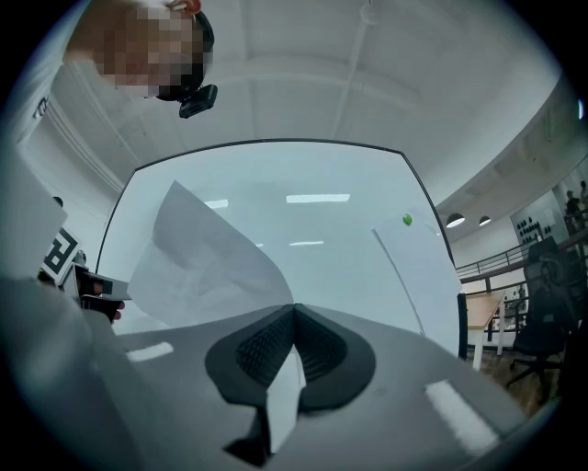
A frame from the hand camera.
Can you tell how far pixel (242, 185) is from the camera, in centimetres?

33.3 centimetres

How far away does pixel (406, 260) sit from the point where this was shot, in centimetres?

27.0 centimetres

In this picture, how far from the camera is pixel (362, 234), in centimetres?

29.4 centimetres

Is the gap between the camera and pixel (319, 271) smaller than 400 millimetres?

Yes

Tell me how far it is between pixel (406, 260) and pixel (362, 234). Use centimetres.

12.8 centimetres

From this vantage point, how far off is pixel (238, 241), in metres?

0.271 metres

